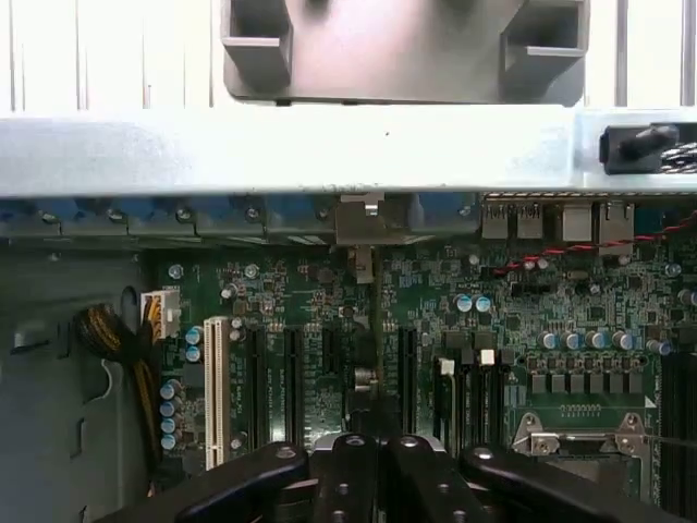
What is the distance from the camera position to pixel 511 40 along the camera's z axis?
23.3cm

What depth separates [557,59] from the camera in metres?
0.207

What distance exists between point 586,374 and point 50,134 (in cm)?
25.1

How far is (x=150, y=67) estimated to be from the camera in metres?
0.251

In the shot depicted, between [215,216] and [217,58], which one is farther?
[217,58]

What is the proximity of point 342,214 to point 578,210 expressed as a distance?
137 millimetres

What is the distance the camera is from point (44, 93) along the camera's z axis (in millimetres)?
247

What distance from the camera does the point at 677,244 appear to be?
231 millimetres

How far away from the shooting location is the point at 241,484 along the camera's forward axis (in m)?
0.086

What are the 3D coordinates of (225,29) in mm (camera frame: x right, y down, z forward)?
(-60, -116, 209)

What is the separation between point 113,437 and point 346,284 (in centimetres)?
13.6

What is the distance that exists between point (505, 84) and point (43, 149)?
0.233m

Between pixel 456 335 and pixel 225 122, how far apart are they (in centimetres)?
17.8

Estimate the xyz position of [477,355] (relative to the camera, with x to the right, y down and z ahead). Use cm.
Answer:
(6.7, 4.6, 22.1)

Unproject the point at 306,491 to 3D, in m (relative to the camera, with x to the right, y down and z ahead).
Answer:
(-0.009, 0.049, 0.092)

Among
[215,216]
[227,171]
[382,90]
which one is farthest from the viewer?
[382,90]

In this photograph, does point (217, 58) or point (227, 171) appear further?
point (217, 58)

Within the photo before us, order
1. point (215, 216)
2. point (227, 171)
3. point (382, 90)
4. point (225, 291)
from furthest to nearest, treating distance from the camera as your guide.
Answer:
point (382, 90) > point (225, 291) > point (215, 216) > point (227, 171)

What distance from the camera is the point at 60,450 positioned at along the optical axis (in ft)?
0.544

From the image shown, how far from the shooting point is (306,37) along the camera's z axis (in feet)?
0.797

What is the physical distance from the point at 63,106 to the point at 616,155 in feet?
0.928

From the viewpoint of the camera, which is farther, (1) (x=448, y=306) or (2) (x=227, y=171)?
(1) (x=448, y=306)

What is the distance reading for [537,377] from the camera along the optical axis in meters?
0.225
